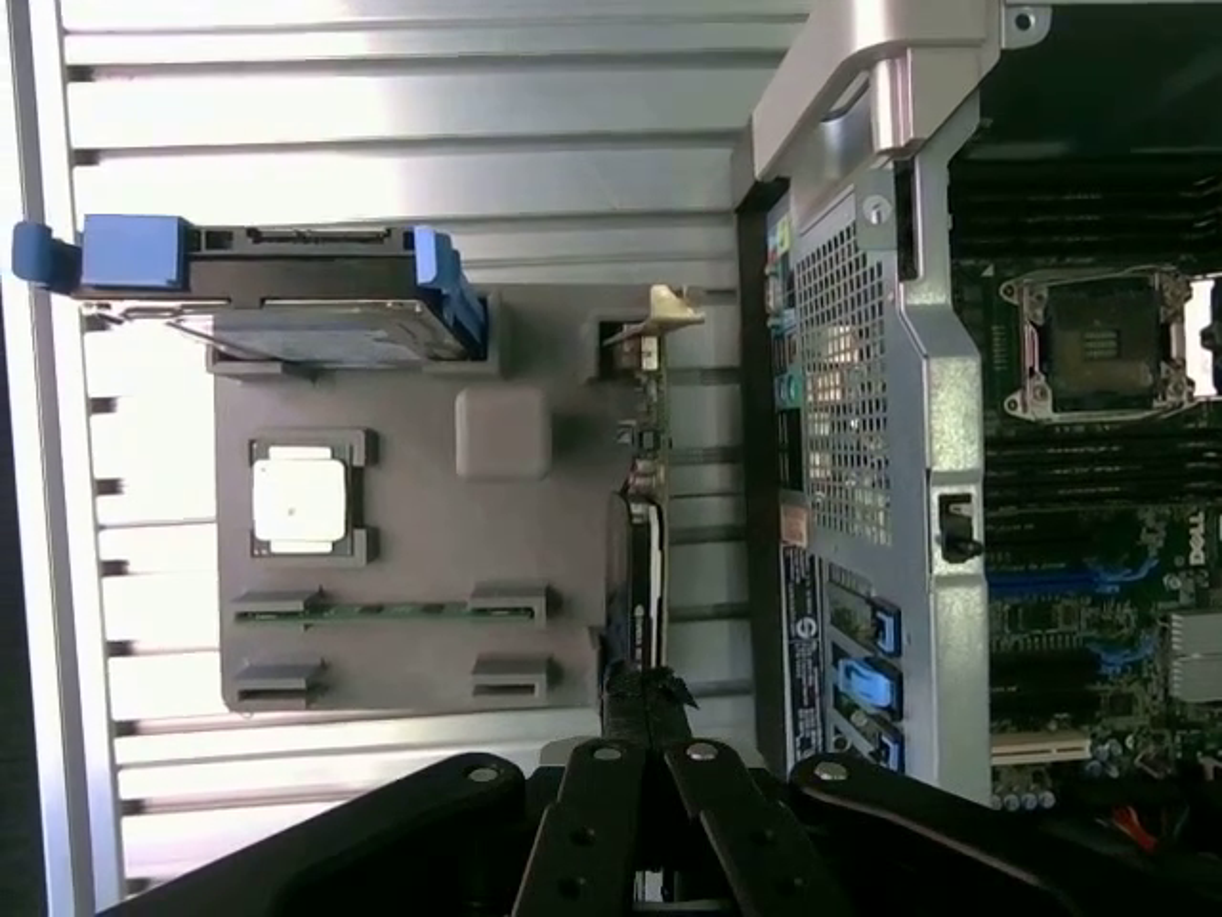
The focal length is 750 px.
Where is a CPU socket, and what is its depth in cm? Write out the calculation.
Location: (1100, 342)
Edge pixels: (1020, 347), (1184, 342)
Size in the image = √((1184 - 1020)² + (347 - 342)²) = 164 px
Physical size ≈ 8.2 cm
Distance = focal length × physical size / size in the image = 750 × 8.2 / 164 = 37.5 cm
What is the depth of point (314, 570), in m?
0.363
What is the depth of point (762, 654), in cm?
36.8
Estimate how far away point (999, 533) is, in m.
0.367
